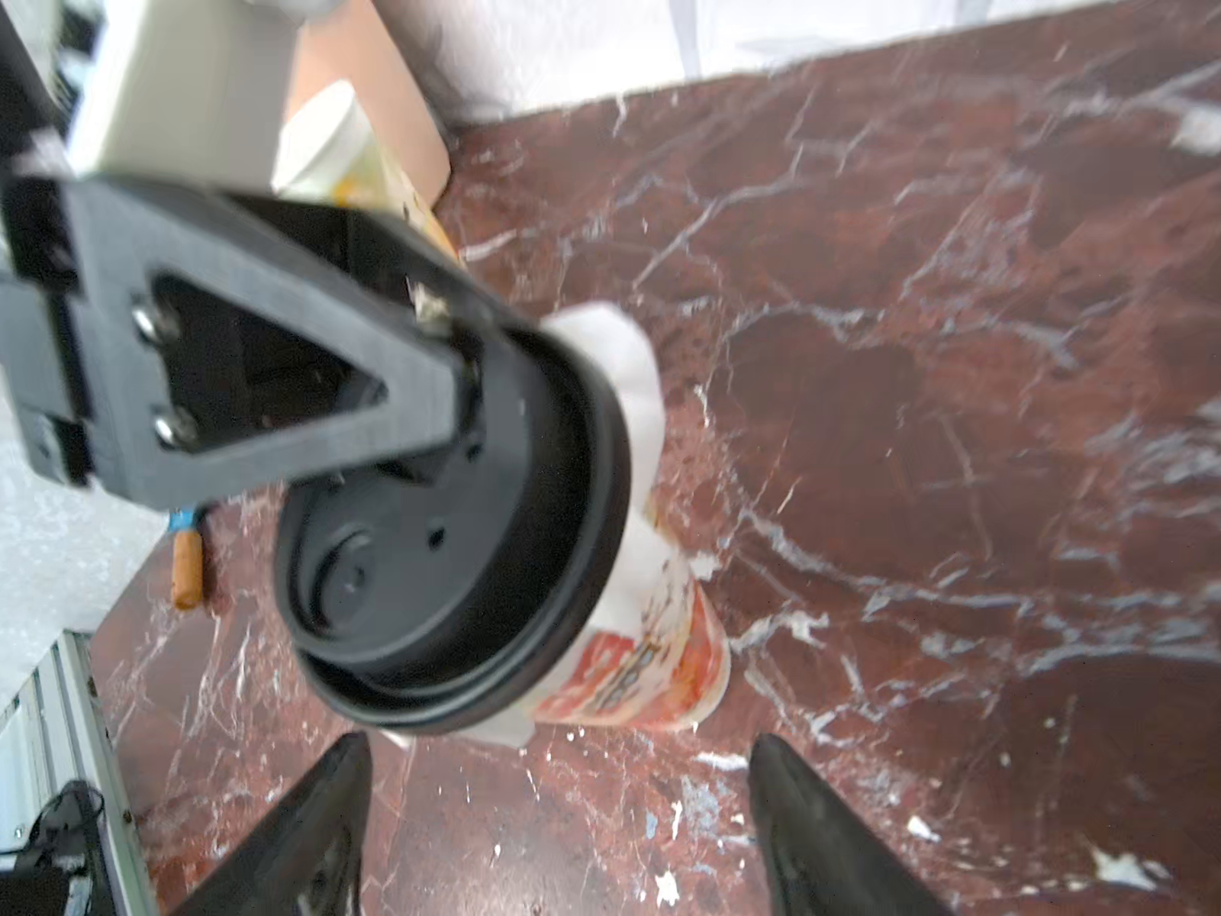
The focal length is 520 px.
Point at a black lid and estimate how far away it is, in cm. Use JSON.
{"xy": [442, 558], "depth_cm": 9.4}
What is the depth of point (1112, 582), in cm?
18.2
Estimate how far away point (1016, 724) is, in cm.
17.9
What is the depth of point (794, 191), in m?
0.338
